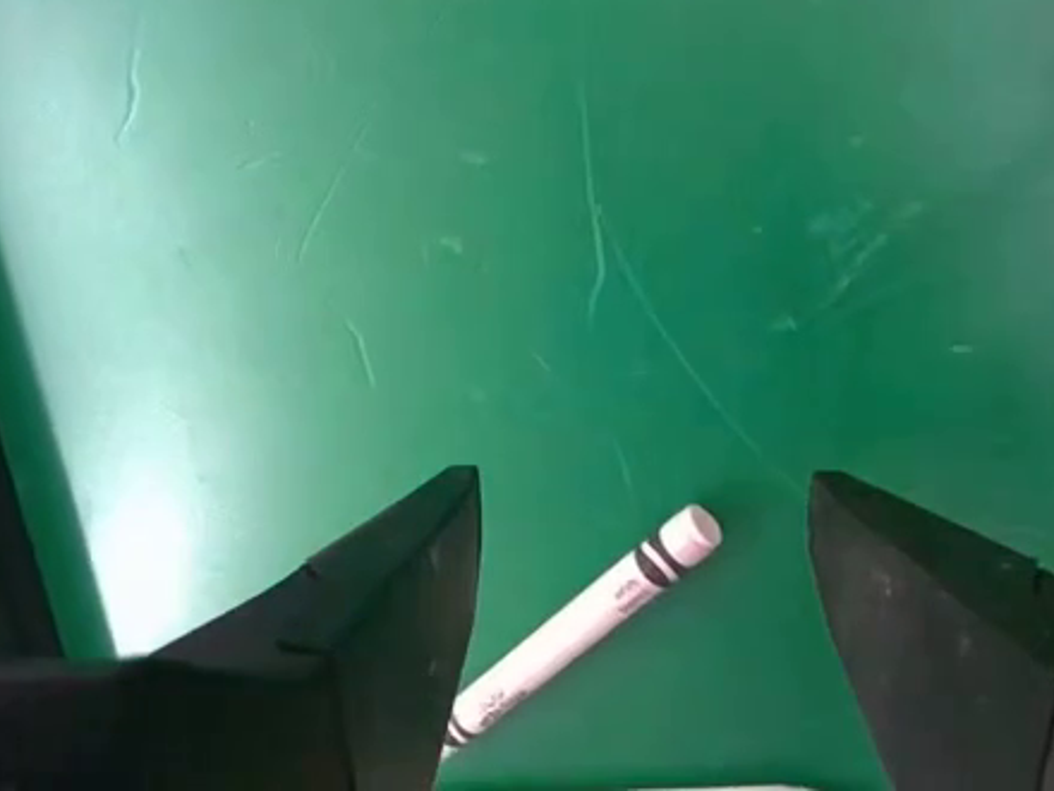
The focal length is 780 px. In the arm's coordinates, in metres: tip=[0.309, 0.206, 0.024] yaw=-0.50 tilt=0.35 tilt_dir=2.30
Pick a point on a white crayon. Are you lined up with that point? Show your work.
White crayon: at (652, 566)
Spot straight below the gripper: (688, 441)
Offset right in the image: about -0.006 m
Offset up in the image: about -0.025 m
Image right, in the arm's axes = (cos(yaw), sin(yaw)) = (cos(-0.50), sin(-0.50)) = (0.878, -0.479)
Image up, in the arm's axes = (-sin(yaw), cos(yaw)) = (0.479, 0.878)
Move = offset right * image right + offset up * image up = -0.006 * (0.878, -0.479) + (-0.025) * (0.479, 0.878) = (-0.017, -0.019) m
Goal = tip + move = (0.309, 0.206) + (-0.017, -0.019) = (0.292, 0.187) m
Distance to move = sqrt((-0.017)^2 + (-0.019)^2) = 0.025 m
Lined up (within 0.02 m)? 0.025 >= 0.02, so no
